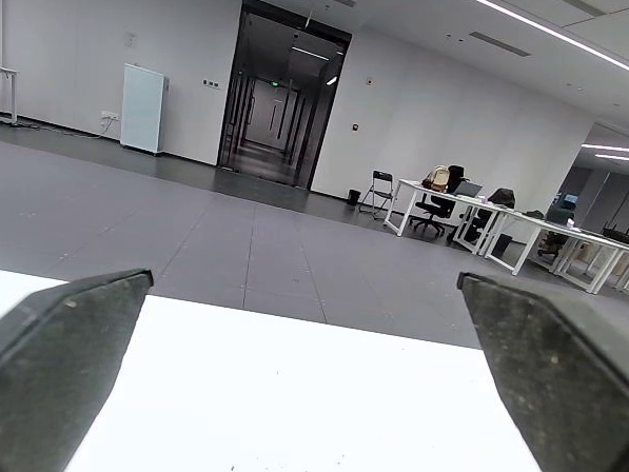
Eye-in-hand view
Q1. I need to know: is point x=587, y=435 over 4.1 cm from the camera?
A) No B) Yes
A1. B

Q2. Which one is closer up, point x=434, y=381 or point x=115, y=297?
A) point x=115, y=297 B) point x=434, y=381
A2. A

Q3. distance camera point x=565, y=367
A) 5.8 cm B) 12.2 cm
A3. A

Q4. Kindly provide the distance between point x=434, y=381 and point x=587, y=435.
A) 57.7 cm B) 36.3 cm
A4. B

